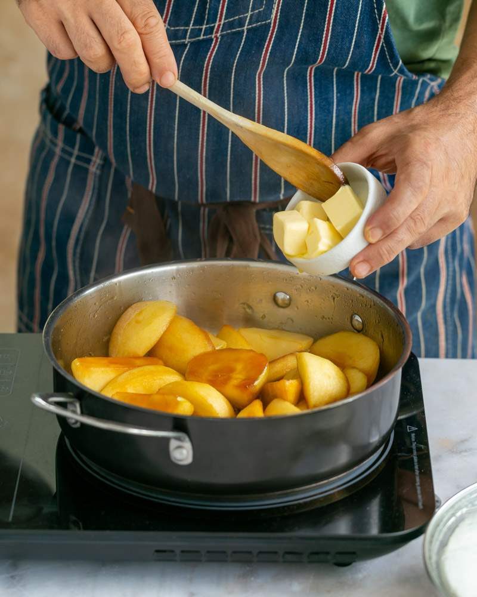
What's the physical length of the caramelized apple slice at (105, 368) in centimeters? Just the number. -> 7
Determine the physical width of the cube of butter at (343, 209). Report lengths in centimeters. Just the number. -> 3
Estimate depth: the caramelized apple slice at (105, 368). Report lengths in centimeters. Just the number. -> 90
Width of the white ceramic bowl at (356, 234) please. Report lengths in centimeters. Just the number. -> 9
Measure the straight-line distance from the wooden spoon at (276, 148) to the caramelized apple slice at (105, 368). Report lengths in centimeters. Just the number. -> 22
